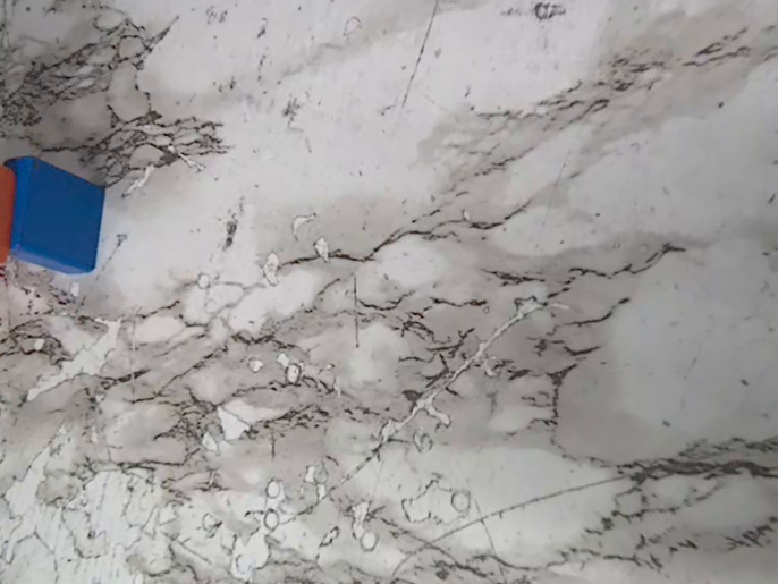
**If you stood opposite the camera facing the lens, which side is the blue cube at (53, 197) on, right or left?
Options: left | right**
right

**After flipping this image so top swaps with bottom, is the blue cube at (53, 197) on the left or right?
Options: left | right**
left

